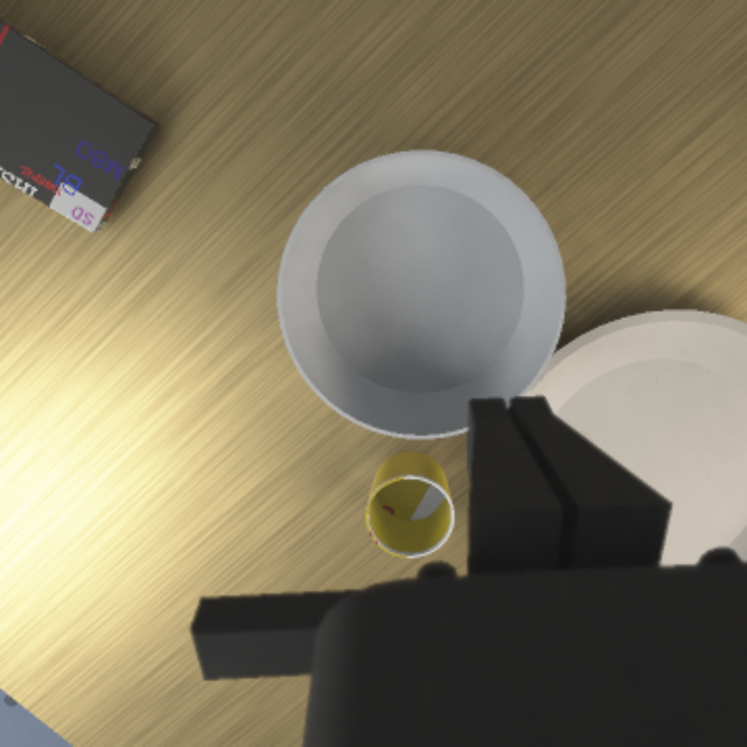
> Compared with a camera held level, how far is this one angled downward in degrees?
75
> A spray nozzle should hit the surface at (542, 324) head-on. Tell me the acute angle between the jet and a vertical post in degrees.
77
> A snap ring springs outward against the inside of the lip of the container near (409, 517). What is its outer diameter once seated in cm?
3.8
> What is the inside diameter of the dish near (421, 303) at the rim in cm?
11.1
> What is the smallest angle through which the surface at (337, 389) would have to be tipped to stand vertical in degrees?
13
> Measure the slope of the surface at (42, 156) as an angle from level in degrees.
11
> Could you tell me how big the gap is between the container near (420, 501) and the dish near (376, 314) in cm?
2.0
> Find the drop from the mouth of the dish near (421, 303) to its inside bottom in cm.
3.4
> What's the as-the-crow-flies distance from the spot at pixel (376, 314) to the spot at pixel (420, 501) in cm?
9.6
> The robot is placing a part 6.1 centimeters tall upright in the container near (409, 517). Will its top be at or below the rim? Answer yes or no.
no
